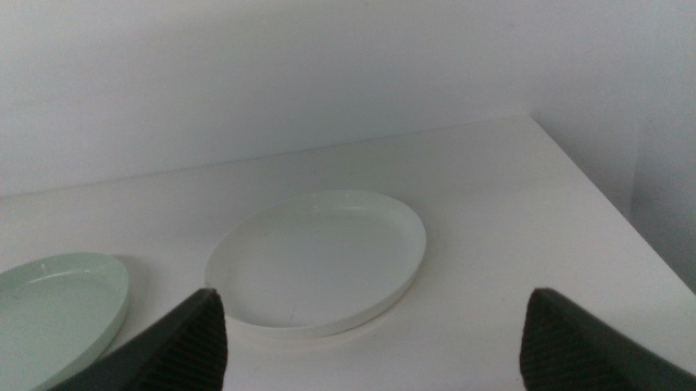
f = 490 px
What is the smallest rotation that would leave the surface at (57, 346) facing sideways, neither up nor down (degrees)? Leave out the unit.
90

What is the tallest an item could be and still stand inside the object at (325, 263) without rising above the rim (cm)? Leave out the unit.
1.4

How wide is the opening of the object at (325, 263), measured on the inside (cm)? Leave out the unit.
17.9

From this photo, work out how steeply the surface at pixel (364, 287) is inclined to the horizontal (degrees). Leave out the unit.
0

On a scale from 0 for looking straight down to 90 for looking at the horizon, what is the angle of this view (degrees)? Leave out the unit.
62

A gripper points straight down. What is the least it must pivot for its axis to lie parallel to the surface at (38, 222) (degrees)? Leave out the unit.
90

